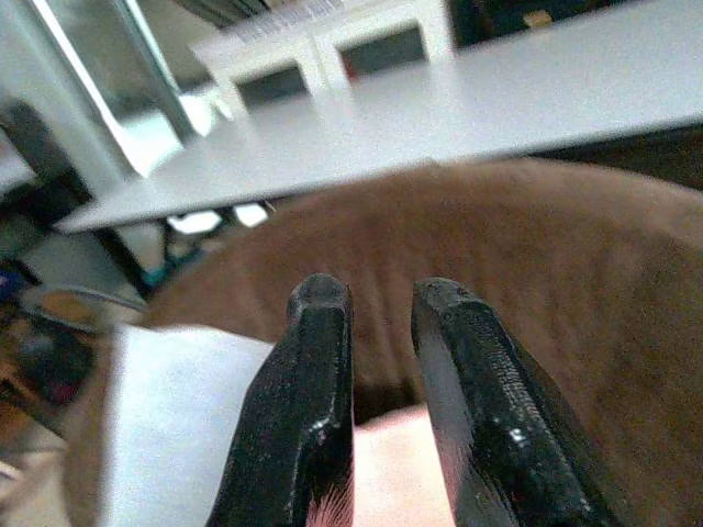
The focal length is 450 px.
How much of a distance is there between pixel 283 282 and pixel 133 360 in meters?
0.193

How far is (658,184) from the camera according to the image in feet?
1.418

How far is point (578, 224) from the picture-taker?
1.395 feet

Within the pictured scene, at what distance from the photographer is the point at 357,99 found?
1008mm

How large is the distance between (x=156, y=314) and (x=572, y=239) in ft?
1.647

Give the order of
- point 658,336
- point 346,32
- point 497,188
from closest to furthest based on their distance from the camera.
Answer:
point 658,336, point 497,188, point 346,32

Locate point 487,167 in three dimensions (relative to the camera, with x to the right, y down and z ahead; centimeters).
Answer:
(15.8, -11.1, 52.4)

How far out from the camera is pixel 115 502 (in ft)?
1.318

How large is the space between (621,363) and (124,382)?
18.32 inches

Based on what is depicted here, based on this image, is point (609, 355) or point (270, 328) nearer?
point (609, 355)

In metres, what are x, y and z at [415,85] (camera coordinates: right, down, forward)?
(0.135, -0.376, 0.945)

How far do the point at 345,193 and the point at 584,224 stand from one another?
283 mm

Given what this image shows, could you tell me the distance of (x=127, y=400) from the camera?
1.403ft

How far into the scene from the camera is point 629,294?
386mm

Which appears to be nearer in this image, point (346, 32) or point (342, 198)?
point (342, 198)

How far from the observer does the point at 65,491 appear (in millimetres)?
520

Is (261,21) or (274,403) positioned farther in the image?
(261,21)

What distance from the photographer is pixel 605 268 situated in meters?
0.402

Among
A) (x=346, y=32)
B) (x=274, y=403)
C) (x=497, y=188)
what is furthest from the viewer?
(x=346, y=32)

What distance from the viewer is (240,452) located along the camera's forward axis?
0.058m

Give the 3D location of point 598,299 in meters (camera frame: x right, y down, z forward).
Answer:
(0.223, 0.034, 0.404)

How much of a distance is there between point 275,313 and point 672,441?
0.421m

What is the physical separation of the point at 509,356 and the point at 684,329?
14.78 inches
